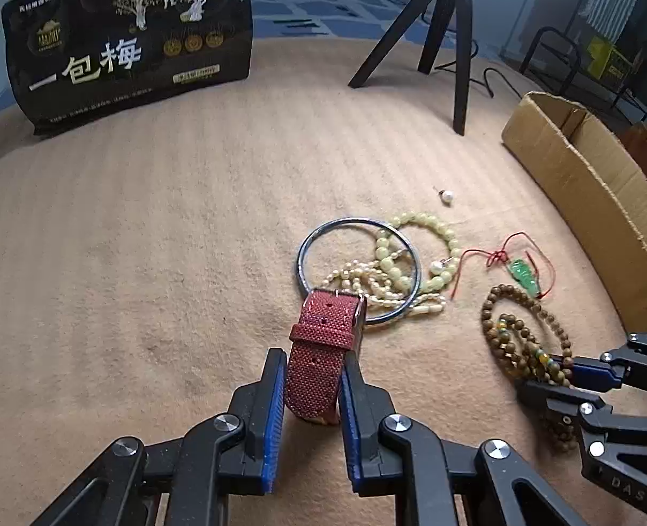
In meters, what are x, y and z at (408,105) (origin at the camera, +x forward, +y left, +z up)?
(0.302, -0.088, 0.161)

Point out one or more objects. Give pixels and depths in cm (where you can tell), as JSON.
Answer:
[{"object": "blue bangle", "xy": [357, 270]}, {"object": "red strap", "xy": [322, 353], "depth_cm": 10.1}, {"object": "black tripod", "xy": [442, 29], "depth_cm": 28.7}, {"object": "black bag", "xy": [125, 39], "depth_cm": 19.9}, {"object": "tan blanket", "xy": [93, 270], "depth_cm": 16.1}]

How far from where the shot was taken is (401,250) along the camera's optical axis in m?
0.197

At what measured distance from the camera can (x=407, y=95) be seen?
315mm

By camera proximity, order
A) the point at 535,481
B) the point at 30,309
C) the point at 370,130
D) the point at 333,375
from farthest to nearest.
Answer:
the point at 370,130
the point at 30,309
the point at 333,375
the point at 535,481

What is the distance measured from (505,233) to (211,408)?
226 millimetres

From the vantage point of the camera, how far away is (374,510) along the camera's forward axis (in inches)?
4.67

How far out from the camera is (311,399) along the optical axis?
0.096 metres

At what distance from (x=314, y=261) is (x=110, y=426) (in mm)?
142

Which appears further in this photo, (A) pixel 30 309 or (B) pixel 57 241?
(B) pixel 57 241

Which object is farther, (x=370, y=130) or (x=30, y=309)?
(x=370, y=130)

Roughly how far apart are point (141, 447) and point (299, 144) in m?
0.225

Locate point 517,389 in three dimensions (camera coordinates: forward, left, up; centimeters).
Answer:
(15.8, -11.4, -7.2)

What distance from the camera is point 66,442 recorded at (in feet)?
0.355

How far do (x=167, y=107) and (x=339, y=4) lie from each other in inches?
21.91

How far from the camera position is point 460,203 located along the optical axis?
23.1 cm

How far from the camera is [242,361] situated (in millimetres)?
150

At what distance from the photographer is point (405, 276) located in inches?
7.31
